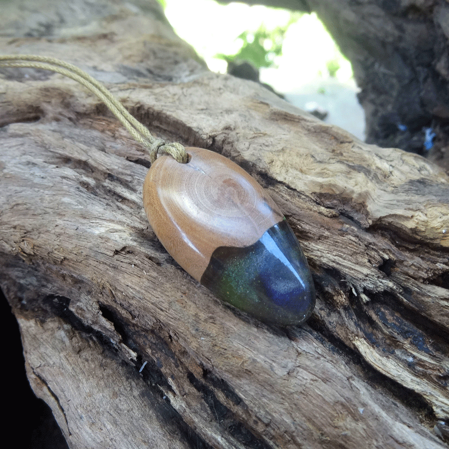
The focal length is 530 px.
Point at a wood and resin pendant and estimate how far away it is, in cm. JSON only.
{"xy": [230, 236], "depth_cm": 10.9}
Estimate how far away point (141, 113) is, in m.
0.149
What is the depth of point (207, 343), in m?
0.109
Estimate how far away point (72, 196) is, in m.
0.129
